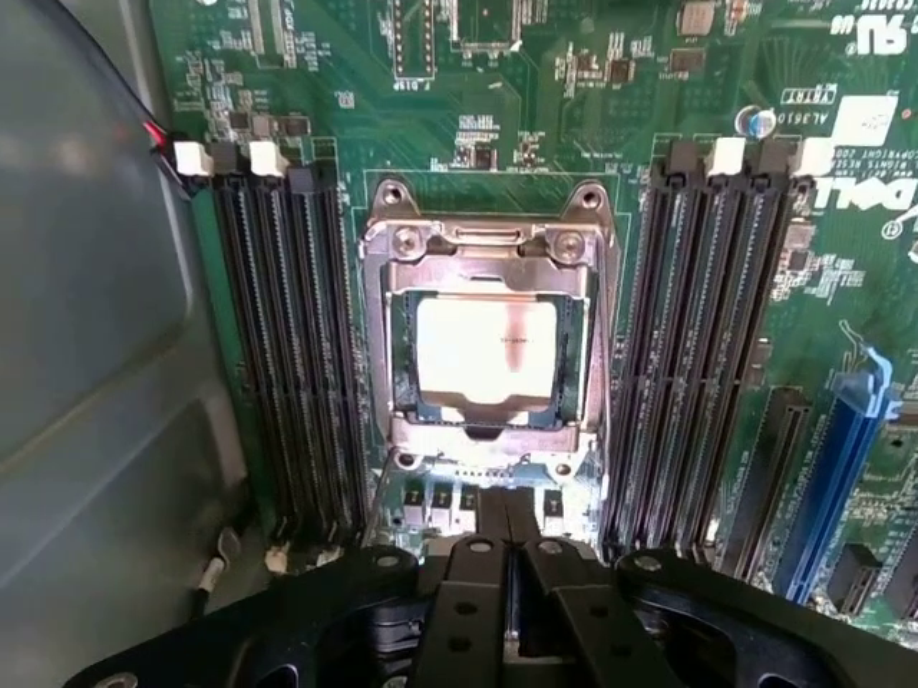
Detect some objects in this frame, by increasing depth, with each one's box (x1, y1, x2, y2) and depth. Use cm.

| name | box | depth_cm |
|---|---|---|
| cylindrical capacitor | [734, 105, 777, 139] | 13.9 |
| black expansion slot | [678, 140, 809, 550] | 14.8 |
| green motherboard | [149, 0, 918, 648] | 15.1 |
| black expansion slot | [604, 142, 697, 556] | 15.2 |
| black RAM slot | [605, 188, 674, 548] | 15.3 |
| black RAM slot | [656, 178, 742, 546] | 15.7 |
| black RAM slot | [661, 191, 746, 543] | 15.8 |
| blue expansion slot | [772, 347, 902, 605] | 16.2 |
| black RAM slot | [304, 162, 367, 536] | 16.5 |
| black RAM slot | [215, 178, 295, 536] | 16.7 |
| black RAM slot | [633, 171, 709, 548] | 17.0 |
| black RAM slot | [255, 179, 334, 538] | 17.1 |
| black expansion slot | [214, 163, 366, 545] | 17.3 |
| silver CPU | [360, 179, 620, 482] | 17.5 |
| black expansion slot | [719, 387, 812, 582] | 17.5 |
| black RAM slot | [278, 194, 344, 515] | 17.7 |
| black RAM slot | [618, 192, 690, 546] | 18.0 |
| black RAM slot | [677, 194, 763, 550] | 18.2 |

